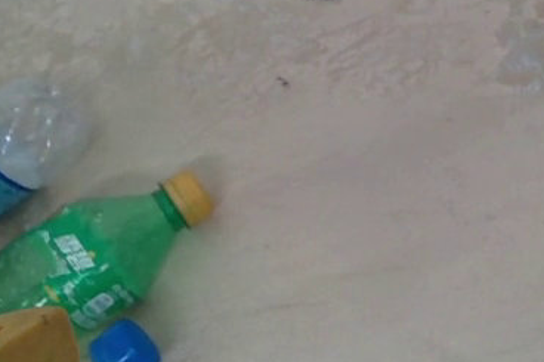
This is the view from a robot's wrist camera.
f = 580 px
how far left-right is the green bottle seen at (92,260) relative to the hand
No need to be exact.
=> left 5 inches
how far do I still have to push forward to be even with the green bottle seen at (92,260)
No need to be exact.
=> ~6 inches
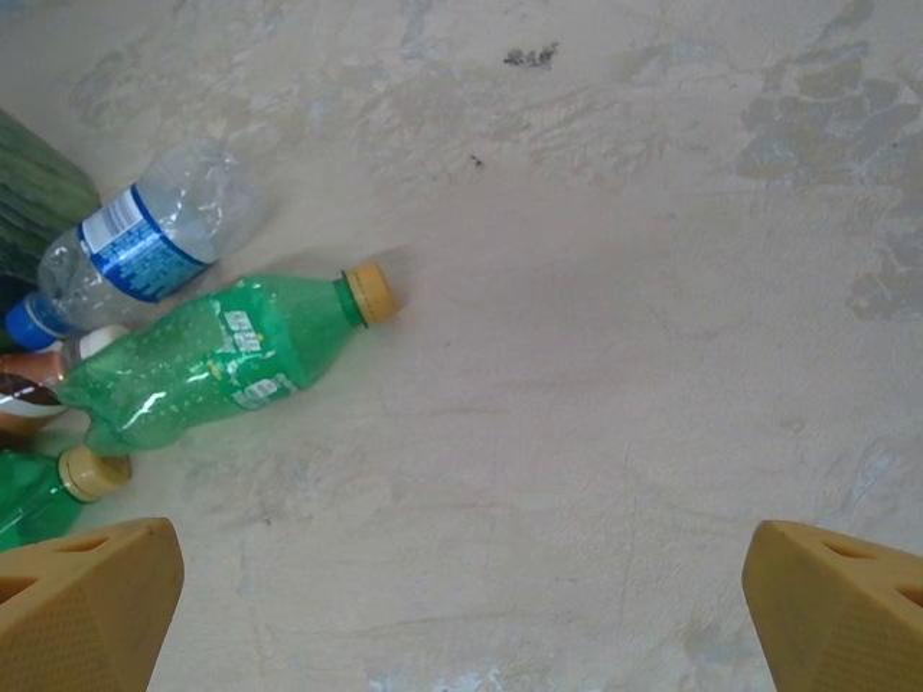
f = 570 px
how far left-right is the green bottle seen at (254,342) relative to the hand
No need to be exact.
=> left 4 inches
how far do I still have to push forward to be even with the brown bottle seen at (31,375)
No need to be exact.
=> ~8 inches
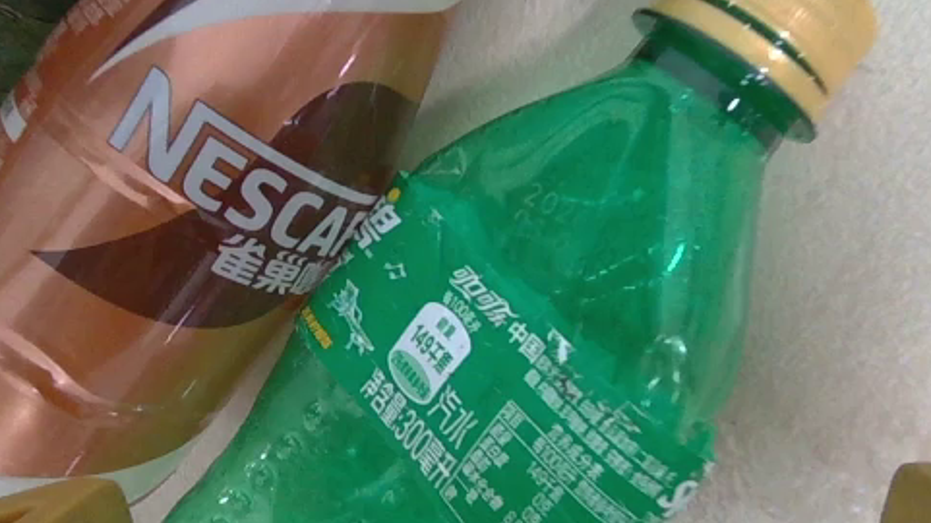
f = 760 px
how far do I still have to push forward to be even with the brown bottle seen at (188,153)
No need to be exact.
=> ~1 inch
